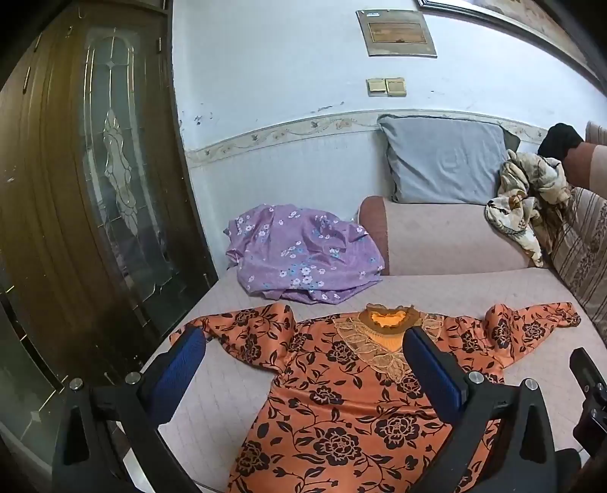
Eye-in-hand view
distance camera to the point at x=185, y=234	110.0 cm
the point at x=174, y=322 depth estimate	100.0 cm
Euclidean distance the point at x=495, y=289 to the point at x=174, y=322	135.0 cm
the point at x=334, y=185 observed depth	101.6 cm
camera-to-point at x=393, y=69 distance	70.4 cm
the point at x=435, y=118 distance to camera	69.5 cm
